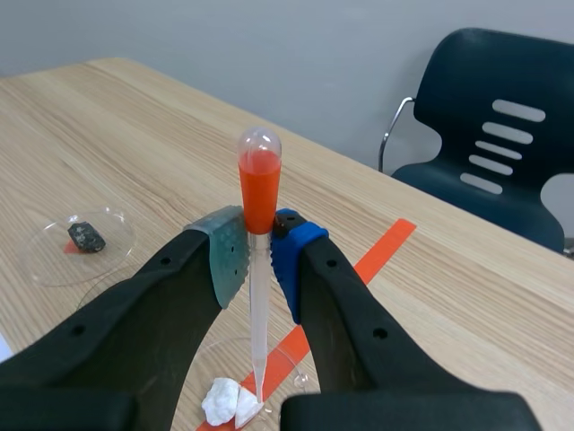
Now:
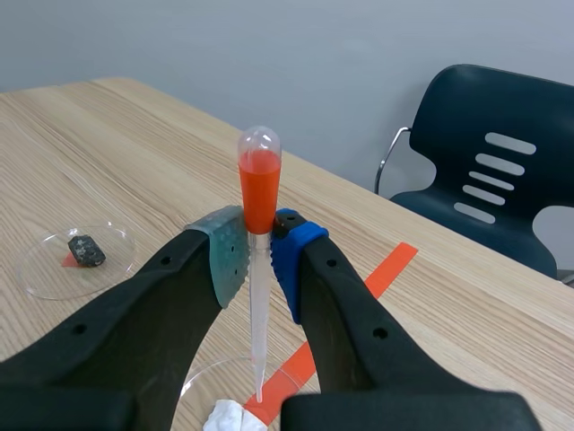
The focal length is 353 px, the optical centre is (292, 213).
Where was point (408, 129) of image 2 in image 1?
[412, 100]
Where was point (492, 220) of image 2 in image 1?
[499, 190]
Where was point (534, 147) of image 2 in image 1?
[543, 114]
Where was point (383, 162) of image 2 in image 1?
[387, 134]
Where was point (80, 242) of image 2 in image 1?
[79, 229]
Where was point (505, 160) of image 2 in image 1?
[513, 128]
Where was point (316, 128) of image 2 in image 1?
[318, 102]
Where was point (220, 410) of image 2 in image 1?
[217, 388]
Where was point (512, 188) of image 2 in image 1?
[520, 157]
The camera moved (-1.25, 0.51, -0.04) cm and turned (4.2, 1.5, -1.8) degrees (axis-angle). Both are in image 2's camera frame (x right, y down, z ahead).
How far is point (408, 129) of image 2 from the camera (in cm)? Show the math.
In image 1: (412, 100)
Lens distortion: small
With the camera's turn undone = (412, 100) rotated by (-4.2, -1.5, 1.8) degrees = (402, 132)
Shift in x = 402 − 408 = -6 px, too small to triangulate
Estimated depth ≈ 87.4 cm
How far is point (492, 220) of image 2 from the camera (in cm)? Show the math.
In image 1: (499, 190)
Lens distortion: small
With the camera's turn undone = (499, 190) rotated by (-4.2, -1.5, 1.8) degrees = (487, 222)
Shift in x = 487 − 492 = -5 px, too small to triangulate
Estimated depth ≈ 92.9 cm
